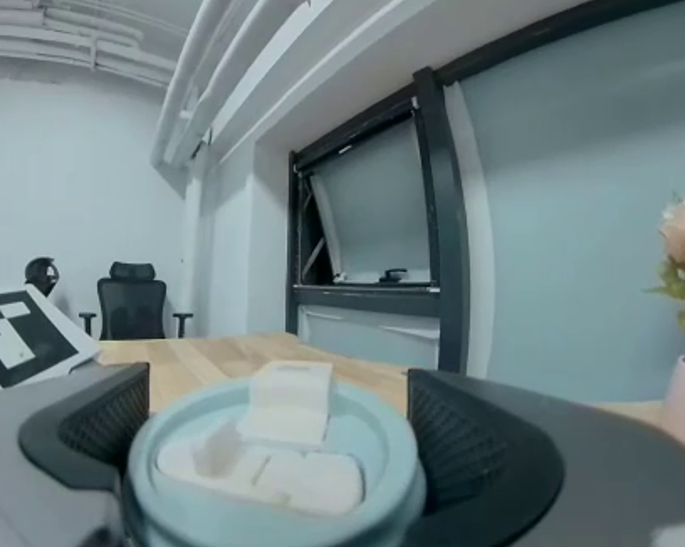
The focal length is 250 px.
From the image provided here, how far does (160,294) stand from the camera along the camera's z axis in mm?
1621

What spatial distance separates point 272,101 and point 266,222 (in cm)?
71.1

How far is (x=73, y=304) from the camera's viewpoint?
4.038 feet

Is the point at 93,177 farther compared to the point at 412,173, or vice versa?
the point at 93,177

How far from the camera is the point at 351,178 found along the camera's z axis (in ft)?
4.450

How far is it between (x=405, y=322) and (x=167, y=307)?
74.05 inches

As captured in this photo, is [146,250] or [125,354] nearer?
[125,354]

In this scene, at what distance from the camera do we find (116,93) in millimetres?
1337

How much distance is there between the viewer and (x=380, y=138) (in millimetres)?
1151

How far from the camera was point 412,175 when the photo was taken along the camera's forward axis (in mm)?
1116

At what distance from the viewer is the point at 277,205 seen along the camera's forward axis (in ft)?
4.653

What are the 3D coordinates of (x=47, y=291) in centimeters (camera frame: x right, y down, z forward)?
(-195.7, 18.7, 99.2)

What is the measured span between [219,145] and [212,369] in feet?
5.733

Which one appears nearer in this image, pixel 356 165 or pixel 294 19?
pixel 294 19

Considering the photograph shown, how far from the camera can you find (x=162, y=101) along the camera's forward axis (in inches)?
66.13

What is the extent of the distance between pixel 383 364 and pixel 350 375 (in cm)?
12.5

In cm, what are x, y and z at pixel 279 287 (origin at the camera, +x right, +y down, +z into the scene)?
(-35.7, 8.6, 142.5)
